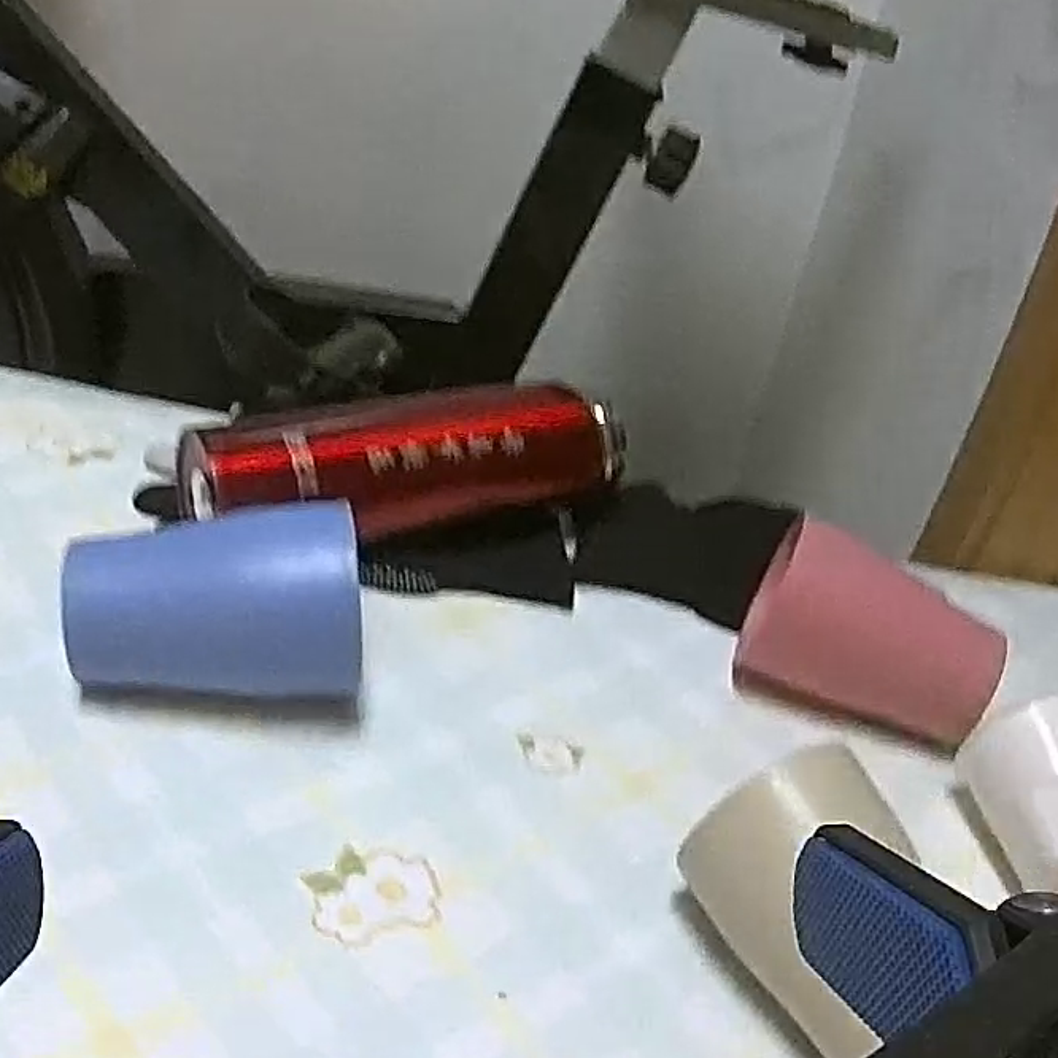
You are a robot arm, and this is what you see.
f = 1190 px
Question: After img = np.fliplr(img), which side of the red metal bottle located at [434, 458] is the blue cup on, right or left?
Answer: right

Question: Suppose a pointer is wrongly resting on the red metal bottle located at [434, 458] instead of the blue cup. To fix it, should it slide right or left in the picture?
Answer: left

